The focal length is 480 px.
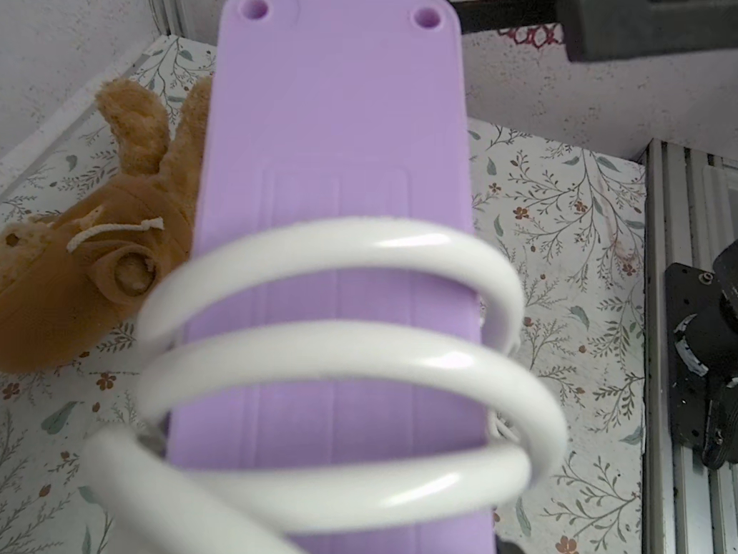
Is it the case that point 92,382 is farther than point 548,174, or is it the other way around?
point 548,174

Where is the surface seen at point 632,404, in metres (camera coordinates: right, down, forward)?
(0.238, 0.108, 0.438)

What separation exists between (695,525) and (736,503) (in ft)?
0.150

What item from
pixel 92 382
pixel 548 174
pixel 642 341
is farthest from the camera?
pixel 548 174

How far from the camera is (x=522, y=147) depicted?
0.623 meters

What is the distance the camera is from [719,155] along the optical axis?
657 millimetres

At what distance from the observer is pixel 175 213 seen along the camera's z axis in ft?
1.334

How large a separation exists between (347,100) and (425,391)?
4.8 centimetres

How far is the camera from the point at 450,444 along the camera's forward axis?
0.066 m

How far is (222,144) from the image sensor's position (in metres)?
0.081

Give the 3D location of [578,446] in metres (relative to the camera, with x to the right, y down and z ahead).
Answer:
(0.179, 0.138, 0.413)

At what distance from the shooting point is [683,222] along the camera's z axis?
1.875 ft

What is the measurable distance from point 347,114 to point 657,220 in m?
0.591

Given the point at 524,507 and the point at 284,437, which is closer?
the point at 284,437

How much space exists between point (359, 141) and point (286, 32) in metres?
0.026

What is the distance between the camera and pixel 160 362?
62 mm

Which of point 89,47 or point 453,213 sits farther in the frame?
point 89,47

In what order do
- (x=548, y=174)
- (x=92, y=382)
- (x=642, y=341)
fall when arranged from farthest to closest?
(x=548, y=174), (x=642, y=341), (x=92, y=382)

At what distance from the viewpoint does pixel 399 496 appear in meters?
0.058

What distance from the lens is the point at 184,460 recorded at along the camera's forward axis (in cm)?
6.3

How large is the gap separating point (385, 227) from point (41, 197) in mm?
599

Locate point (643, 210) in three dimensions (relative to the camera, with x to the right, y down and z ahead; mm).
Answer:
(331, -74, 594)

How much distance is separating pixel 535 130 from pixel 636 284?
0.294 metres
